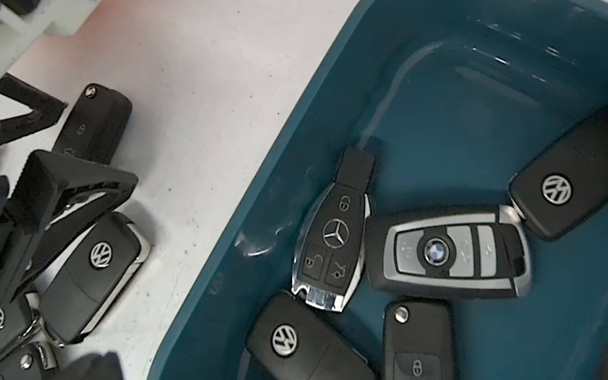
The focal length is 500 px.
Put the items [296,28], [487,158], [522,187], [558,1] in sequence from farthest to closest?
1. [296,28]
2. [487,158]
3. [522,187]
4. [558,1]

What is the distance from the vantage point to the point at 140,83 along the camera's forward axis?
31.8cm

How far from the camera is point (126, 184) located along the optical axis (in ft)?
0.91

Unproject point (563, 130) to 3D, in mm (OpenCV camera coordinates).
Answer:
(131, -28, 240)

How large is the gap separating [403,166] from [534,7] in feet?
0.33

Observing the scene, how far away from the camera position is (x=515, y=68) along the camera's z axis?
9.71 inches

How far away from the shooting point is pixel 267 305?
0.856 feet

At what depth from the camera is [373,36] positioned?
22.8 centimetres

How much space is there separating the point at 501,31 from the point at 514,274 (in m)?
0.11

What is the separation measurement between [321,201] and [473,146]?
3.26 inches

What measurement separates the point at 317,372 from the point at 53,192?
0.14 meters

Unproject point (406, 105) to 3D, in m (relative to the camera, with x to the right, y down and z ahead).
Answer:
(0.057, -0.043, 0.265)

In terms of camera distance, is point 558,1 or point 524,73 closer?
point 558,1

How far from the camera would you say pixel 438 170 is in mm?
258

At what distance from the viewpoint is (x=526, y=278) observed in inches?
9.18

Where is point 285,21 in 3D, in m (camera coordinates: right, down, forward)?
(-0.011, -0.096, 0.294)

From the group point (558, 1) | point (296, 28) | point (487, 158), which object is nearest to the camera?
point (558, 1)

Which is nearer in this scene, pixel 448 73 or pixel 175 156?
pixel 448 73

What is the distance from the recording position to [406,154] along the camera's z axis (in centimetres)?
26.3

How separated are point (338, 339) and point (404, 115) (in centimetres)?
11.0

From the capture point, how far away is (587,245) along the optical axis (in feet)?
0.76

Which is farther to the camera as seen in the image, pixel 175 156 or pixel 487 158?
pixel 175 156
